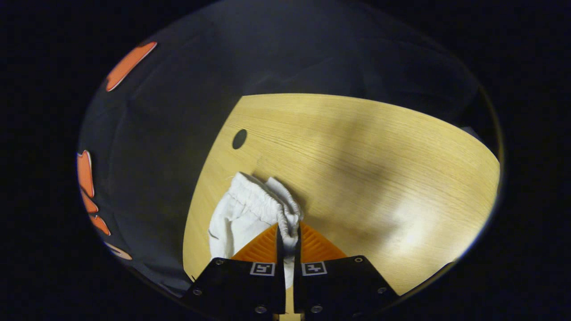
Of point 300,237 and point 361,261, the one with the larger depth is point 300,237.
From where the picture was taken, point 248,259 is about 8 centimetres away.
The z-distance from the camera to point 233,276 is 6 centimetres.
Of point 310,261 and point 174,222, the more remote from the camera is point 174,222.
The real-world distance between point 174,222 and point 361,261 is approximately 71 centimetres.
